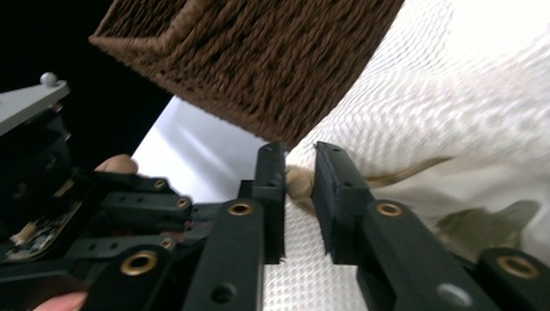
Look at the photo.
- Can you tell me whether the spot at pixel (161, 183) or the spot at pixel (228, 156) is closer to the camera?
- The spot at pixel (161, 183)
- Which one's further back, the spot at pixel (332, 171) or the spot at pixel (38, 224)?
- The spot at pixel (38, 224)
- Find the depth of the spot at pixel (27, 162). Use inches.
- 4.4 inches
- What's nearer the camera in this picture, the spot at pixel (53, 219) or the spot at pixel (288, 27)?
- The spot at pixel (53, 219)
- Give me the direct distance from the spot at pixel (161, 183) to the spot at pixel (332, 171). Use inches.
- 4.2 inches
